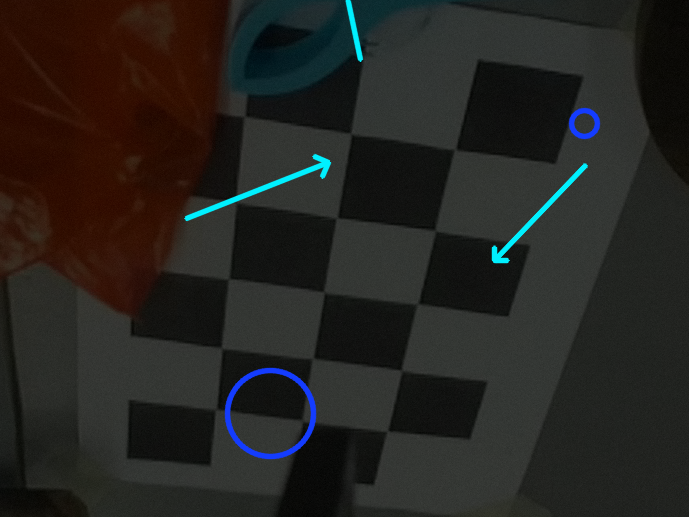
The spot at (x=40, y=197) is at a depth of 450 millimetres.
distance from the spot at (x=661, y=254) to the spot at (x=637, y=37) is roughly 104 millimetres
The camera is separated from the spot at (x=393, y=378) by 527 millimetres.
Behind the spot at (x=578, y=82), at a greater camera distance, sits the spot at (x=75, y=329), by 93 millimetres.
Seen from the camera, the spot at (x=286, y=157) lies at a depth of 456 millimetres.
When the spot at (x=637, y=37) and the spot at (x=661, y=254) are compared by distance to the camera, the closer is the spot at (x=637, y=37).
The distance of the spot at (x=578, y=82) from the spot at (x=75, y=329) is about 242 millimetres.
